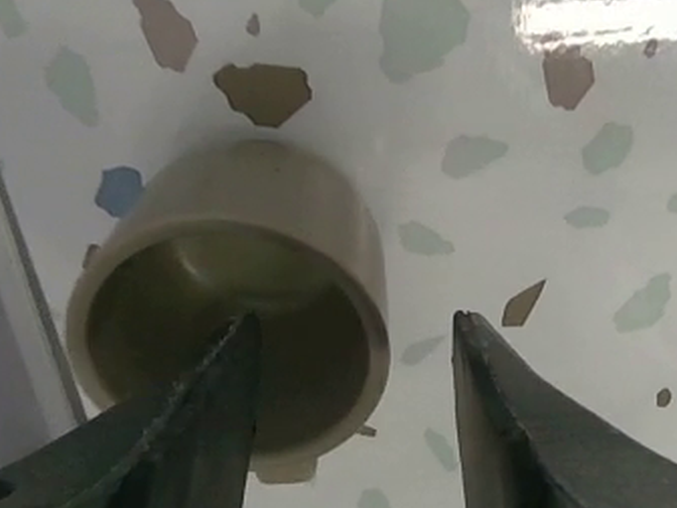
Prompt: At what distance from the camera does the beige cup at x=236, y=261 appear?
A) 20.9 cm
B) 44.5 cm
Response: A

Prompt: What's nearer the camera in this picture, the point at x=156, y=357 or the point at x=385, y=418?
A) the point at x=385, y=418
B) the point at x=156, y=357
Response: B

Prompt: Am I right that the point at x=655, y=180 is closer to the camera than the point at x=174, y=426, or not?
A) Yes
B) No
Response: B

